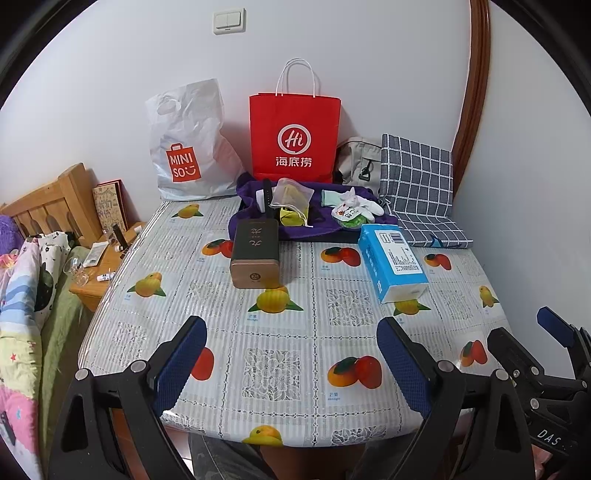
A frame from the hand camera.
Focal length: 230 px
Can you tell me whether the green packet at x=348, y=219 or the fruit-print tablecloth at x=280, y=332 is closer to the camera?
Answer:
The fruit-print tablecloth.
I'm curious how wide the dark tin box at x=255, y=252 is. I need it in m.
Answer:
0.075 m.
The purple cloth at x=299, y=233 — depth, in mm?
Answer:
458 mm.
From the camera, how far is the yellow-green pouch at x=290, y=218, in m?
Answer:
0.480 m.
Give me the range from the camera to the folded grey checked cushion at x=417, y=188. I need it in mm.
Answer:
550 mm.
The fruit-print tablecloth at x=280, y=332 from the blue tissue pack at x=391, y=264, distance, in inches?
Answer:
8.6 in.
